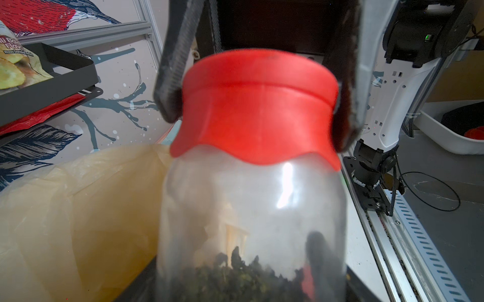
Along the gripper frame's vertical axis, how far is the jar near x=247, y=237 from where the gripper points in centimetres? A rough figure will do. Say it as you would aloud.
Four centimetres up
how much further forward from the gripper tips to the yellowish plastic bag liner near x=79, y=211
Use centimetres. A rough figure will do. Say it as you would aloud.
Eleven centimetres
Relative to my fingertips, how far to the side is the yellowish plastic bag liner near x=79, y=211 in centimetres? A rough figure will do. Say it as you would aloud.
Twenty-two centimetres left
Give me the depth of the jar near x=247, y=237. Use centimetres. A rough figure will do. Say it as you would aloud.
Six centimetres
